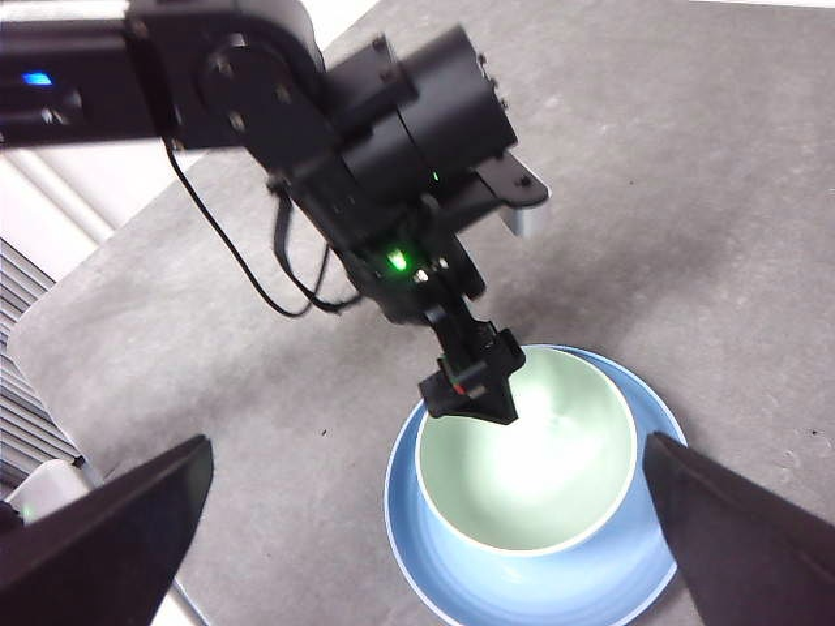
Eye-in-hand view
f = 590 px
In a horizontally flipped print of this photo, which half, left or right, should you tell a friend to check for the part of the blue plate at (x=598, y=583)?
left
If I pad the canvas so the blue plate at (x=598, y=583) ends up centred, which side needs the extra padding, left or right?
right
